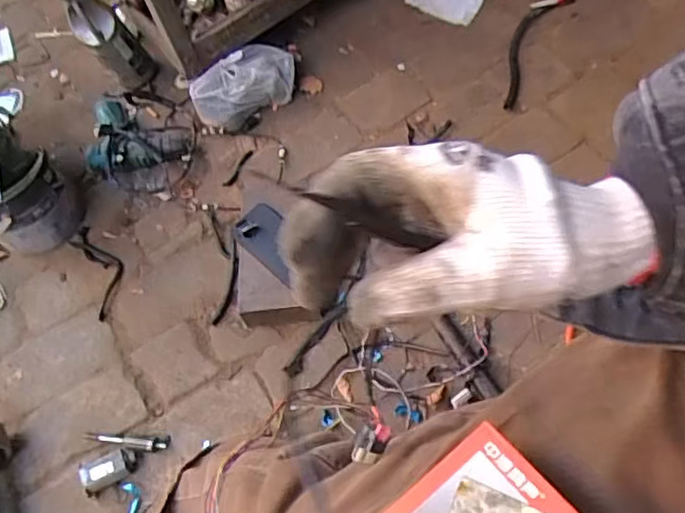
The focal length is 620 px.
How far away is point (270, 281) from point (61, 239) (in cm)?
38.3

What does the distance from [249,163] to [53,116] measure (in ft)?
1.289

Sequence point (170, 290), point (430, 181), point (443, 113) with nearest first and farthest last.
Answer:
point (430, 181) → point (170, 290) → point (443, 113)

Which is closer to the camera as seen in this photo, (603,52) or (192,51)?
(192,51)

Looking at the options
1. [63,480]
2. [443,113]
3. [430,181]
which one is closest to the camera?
[430,181]

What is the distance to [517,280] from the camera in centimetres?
25.2

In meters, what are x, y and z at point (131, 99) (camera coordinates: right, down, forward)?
(-0.367, -0.273, 1.085)

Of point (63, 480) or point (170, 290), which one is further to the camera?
point (170, 290)

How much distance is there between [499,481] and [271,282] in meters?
0.614

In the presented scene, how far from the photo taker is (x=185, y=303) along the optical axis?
3.185ft

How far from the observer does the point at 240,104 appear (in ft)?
3.524

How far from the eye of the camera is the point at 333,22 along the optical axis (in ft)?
3.817

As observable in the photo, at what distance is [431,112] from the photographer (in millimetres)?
1104

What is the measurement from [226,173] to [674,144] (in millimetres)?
868

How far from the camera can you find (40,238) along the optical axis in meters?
1.013

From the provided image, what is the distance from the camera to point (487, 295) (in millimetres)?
253

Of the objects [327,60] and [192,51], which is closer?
[192,51]

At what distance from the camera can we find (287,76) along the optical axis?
1.090 m

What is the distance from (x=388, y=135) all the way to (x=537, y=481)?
86.0 cm

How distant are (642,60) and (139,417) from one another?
3.452 ft

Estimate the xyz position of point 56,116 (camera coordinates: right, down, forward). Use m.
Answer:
(-0.525, -0.256, 1.146)

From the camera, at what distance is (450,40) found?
1199mm

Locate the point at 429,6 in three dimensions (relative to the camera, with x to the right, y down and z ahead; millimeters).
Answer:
(172, -492, 1228)
